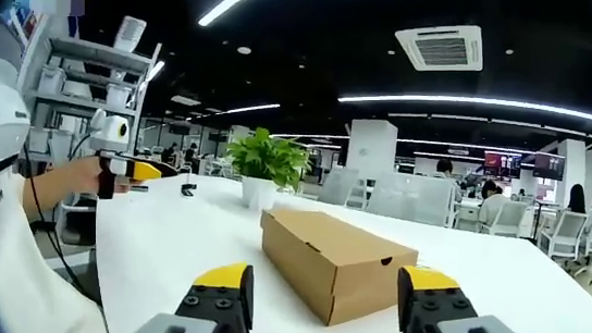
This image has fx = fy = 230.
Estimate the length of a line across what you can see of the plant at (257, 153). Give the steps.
True span ≈ 31.0 cm
Edges: (233, 142), (299, 174)
Span in the image = √((299 - 233)² + (174 - 142)²) = 73 px
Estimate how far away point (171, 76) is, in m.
4.120
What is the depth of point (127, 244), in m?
0.316
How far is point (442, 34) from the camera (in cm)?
183.2
